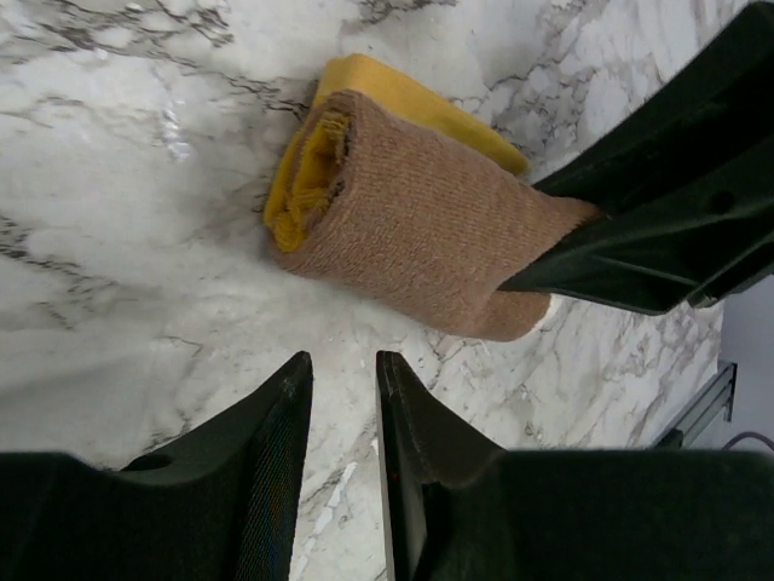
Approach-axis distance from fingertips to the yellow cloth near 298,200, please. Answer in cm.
4.9 cm along the approach axis.
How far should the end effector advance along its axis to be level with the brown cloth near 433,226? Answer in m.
Approx. 0.043 m.
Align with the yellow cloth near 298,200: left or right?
Left, I think.
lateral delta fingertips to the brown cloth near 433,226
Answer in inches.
For the brown cloth near 433,226: 1.1 in right.
